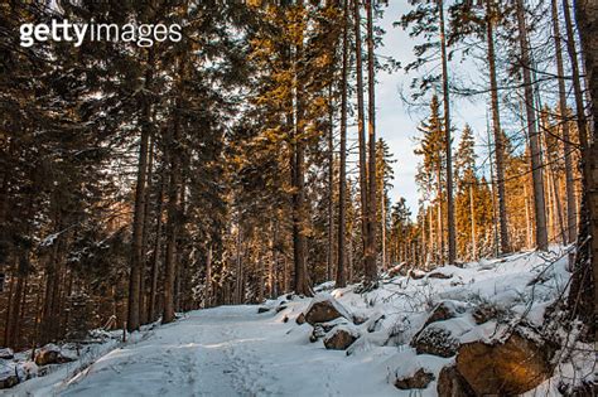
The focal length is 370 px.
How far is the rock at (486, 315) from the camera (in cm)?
480.5
